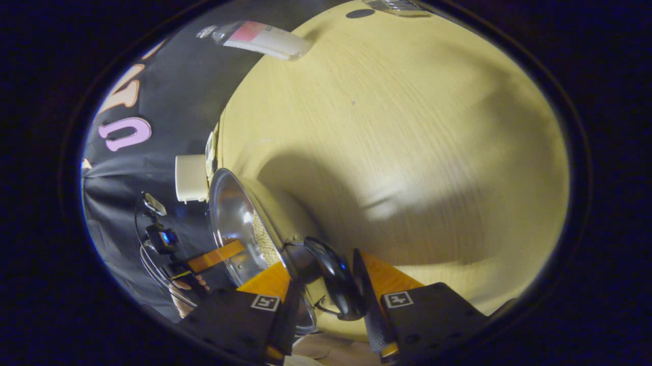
Along the camera's viewing axis, point [343, 171] is 15.2 centimeters out.
The distance between the camera and point [216, 207] comes out to 23.3 centimeters.
The depth of point [313, 294] is 9.3 centimeters.
The distance separating point [213, 145] and point [343, 171] is roughly 52.4 centimeters.
In the depth comparison of point [449, 124] and point [294, 206], the closer one is point [449, 124].
Out of point [239, 227] and point [213, 145], the one further from the camera is point [213, 145].
The vector from point [239, 227] to point [216, 207] has a length of 5.8 centimeters.
